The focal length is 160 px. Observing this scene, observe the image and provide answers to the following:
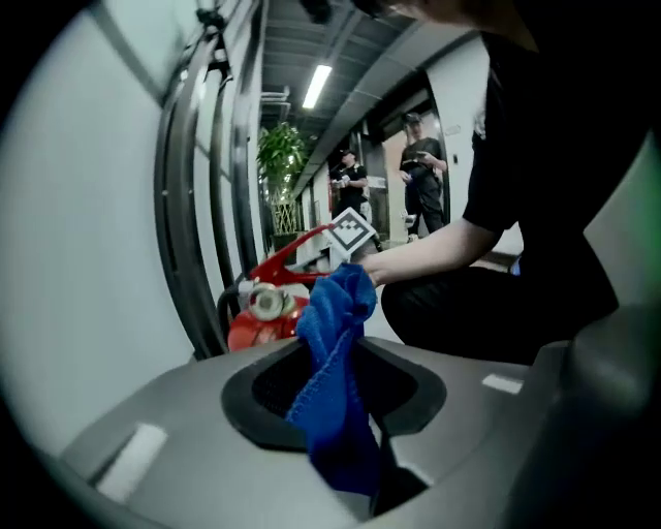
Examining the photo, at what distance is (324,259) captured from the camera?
267 millimetres

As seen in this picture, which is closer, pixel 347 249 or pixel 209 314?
pixel 347 249

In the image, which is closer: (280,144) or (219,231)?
(219,231)

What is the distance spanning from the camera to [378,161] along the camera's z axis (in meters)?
3.298

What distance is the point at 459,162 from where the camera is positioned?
157.4 centimetres

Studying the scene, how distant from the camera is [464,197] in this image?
1642 millimetres

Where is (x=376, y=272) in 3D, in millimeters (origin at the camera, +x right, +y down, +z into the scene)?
(79, 17, 257)

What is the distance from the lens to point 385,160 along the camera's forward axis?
323.9 cm

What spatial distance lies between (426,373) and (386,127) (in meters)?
4.445

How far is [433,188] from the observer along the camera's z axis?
125.8cm

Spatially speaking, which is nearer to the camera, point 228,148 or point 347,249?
point 347,249

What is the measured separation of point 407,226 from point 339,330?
156.6 cm

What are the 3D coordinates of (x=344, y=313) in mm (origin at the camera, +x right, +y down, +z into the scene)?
(11, 37, 109)

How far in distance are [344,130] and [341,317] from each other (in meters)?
4.776

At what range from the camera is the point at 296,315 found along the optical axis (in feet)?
0.487

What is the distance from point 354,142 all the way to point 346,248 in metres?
4.256

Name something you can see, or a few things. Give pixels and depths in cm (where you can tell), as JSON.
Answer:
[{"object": "extinguisher", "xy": [257, 316], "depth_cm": 14.2}, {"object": "cloth", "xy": [336, 398]}]

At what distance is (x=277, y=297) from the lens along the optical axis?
5.60 inches
